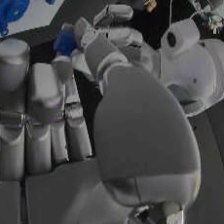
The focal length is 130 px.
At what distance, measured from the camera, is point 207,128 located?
1796 millimetres

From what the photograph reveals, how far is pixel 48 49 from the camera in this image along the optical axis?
689mm

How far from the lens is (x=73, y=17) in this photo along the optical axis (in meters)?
0.387

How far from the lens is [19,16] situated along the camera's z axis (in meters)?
0.151

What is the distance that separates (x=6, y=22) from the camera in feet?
0.483

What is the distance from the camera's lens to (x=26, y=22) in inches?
8.29

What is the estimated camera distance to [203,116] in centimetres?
196.5

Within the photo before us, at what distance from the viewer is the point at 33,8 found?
19.2cm

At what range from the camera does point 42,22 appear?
0.870ft
